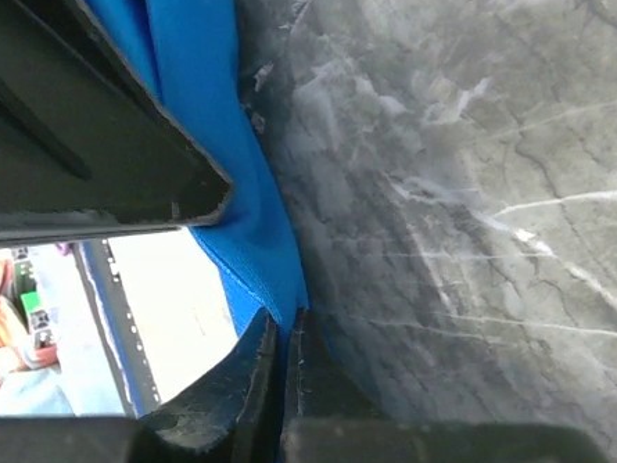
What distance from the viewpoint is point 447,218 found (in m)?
0.126

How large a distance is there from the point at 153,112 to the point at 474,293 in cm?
8.2

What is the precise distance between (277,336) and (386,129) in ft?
0.188

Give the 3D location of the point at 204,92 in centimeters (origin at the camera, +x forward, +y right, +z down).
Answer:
(14.6, -2.8, -3.7)

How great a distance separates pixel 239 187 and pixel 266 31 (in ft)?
0.184

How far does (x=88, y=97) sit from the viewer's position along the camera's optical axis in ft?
0.357

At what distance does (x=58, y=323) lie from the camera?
729 millimetres

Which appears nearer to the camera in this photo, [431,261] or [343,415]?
[343,415]

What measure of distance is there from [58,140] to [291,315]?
0.223 ft

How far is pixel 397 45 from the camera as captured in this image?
128 millimetres

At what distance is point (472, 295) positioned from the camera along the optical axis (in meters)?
0.124

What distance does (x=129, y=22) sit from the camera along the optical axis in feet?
0.447

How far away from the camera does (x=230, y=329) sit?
0.246 metres

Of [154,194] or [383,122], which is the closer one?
[154,194]

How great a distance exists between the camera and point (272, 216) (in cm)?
16.1

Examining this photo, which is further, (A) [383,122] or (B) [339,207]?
(B) [339,207]

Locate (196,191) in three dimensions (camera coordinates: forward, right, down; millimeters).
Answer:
(126, -26, -9)
